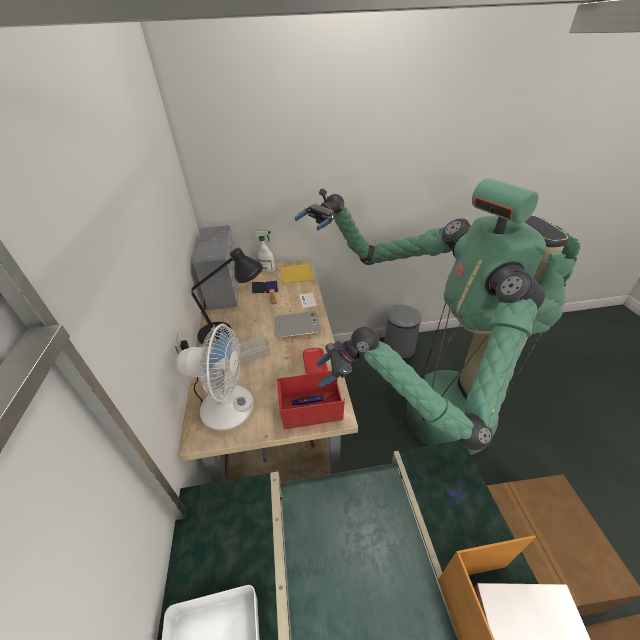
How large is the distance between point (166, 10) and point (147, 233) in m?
0.960

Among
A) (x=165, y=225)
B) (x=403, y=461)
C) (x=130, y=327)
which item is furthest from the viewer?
(x=165, y=225)

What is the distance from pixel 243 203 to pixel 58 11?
5.511 feet

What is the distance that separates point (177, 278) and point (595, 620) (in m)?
2.312

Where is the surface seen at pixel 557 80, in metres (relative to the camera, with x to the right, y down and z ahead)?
(1.277, -1.288, 1.840)

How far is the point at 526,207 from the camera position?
120.0 cm

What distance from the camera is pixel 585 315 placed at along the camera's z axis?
296.3 cm

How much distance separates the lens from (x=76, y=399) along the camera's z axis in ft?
2.312

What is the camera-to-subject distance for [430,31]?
1.620 meters

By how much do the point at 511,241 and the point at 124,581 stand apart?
1.553 metres

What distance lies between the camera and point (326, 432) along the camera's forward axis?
4.163 feet

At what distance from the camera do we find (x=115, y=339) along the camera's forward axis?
895 mm

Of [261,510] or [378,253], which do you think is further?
[378,253]

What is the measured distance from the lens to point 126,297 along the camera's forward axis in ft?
3.245

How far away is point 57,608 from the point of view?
22.93 inches

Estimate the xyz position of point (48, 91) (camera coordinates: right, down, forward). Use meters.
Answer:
(-0.592, -0.498, 0.746)

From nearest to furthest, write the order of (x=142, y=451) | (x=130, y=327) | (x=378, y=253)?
(x=142, y=451) → (x=130, y=327) → (x=378, y=253)

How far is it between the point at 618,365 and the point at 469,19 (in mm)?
2474

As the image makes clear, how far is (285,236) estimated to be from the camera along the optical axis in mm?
2159

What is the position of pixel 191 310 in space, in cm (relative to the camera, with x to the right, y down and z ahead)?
(-62.3, -4.6, 165.9)

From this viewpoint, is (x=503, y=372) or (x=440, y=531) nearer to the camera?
(x=440, y=531)

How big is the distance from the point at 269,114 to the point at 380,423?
189.4 centimetres

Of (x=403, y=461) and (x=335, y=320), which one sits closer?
(x=403, y=461)
